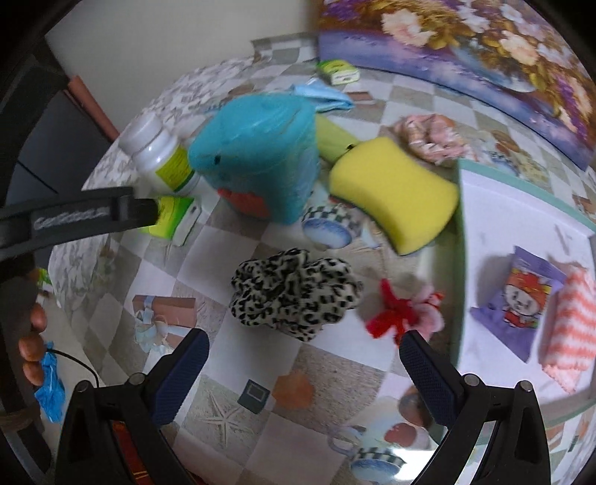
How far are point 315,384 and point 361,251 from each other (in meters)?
0.106

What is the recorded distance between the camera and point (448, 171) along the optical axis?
183 mm

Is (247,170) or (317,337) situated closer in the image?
(247,170)

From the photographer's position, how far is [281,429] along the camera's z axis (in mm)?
138

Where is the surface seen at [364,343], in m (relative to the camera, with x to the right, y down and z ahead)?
(0.045, 0.057, 0.151)

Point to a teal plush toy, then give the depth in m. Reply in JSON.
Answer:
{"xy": [260, 157], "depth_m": 0.117}

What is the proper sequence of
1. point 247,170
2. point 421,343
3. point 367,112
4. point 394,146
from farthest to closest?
point 367,112
point 394,146
point 247,170
point 421,343

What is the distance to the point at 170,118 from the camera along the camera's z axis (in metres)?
0.329

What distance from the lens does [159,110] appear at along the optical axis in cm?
36.7

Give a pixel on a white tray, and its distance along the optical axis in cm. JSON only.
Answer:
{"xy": [484, 208], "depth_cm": 16.2}

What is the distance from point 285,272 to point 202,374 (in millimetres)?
113

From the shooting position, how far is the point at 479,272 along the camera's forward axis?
0.480 ft

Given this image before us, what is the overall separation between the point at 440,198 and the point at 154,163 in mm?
256

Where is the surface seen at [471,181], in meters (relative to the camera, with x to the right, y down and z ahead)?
(0.164, -0.079, 0.167)

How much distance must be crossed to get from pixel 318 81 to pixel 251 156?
0.727 ft

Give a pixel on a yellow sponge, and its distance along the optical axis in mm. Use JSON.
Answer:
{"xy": [394, 194], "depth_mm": 153}

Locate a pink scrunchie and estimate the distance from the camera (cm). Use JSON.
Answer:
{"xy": [428, 137], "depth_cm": 17.9}

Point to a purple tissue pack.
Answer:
[522,298]

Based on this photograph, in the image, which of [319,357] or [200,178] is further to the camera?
[200,178]

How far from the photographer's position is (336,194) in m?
0.184

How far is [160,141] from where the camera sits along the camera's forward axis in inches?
6.53

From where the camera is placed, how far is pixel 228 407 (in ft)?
0.490

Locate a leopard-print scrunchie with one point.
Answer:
(294, 294)
